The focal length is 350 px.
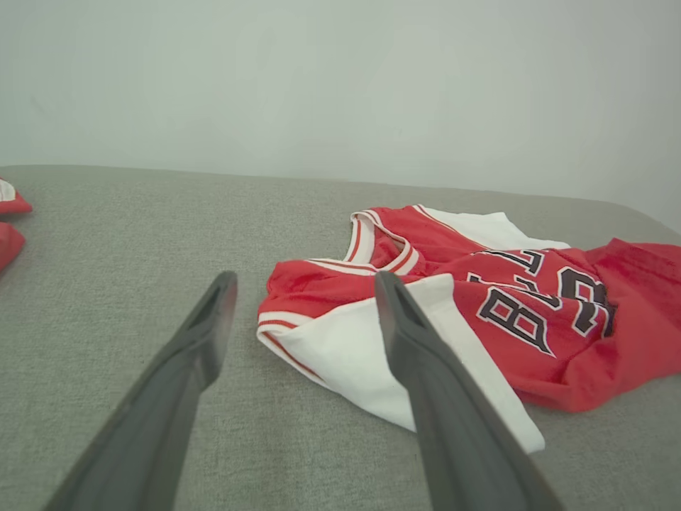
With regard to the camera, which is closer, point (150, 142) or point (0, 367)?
point (0, 367)

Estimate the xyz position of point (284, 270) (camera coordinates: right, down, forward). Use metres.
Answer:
(-0.034, 0.010, 0.210)

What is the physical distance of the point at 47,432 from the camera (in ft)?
0.486

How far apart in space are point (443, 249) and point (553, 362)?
11.2 cm

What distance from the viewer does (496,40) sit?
1.803 feet

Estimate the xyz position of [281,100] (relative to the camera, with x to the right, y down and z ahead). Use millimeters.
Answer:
(-89, -236, 513)

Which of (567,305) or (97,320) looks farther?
(567,305)

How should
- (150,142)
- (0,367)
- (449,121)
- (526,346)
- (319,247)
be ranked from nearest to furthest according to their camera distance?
(0,367) < (526,346) < (319,247) < (150,142) < (449,121)

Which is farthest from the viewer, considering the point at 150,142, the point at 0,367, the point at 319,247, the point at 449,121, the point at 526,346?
the point at 449,121

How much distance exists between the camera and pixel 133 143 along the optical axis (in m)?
0.487

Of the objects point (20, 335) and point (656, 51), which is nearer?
point (20, 335)

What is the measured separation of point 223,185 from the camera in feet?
1.228

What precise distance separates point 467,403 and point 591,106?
2.645ft

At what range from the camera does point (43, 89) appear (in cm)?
41.5

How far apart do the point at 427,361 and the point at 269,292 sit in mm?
139

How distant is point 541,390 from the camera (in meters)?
0.208

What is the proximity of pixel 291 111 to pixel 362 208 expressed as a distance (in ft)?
0.808

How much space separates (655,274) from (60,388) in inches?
17.63

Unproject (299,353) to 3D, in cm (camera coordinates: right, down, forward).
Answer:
(-2.1, 5.2, 18.1)

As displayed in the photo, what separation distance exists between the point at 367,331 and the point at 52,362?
174mm

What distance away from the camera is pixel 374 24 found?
0.488 meters

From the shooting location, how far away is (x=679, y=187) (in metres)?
0.863

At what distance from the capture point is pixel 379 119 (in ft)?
1.881
